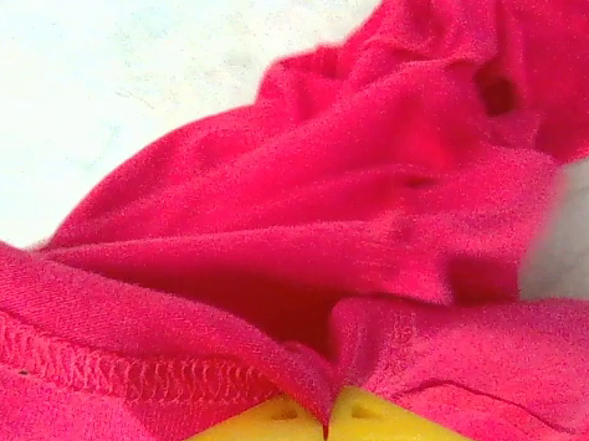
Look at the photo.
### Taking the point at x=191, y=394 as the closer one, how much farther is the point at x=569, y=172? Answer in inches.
5.6

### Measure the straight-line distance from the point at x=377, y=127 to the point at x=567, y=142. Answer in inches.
3.8

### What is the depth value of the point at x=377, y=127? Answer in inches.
8.7

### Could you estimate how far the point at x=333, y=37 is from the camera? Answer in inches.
12.1

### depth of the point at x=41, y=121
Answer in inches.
19.1

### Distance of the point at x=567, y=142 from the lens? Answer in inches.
9.1

